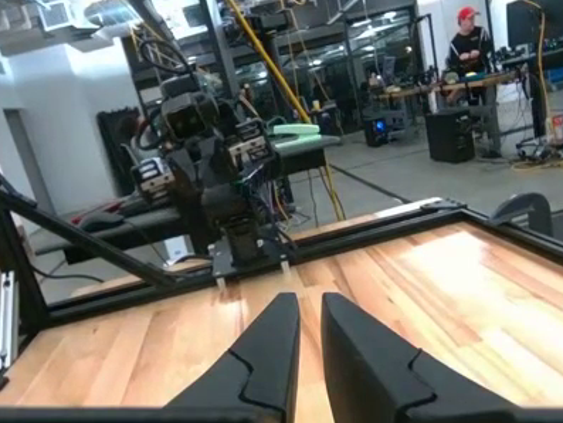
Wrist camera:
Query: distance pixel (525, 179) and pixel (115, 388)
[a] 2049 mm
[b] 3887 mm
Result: [b] 3887 mm
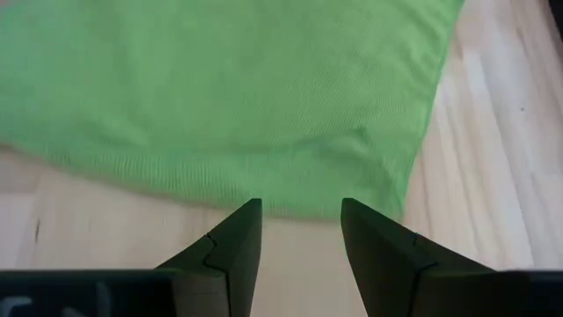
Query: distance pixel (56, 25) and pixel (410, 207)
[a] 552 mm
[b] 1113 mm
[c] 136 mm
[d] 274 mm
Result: [d] 274 mm
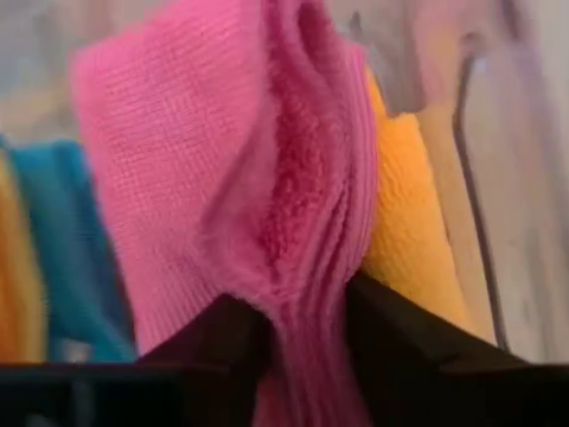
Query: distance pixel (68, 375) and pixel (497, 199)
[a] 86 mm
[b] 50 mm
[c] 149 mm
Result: [c] 149 mm
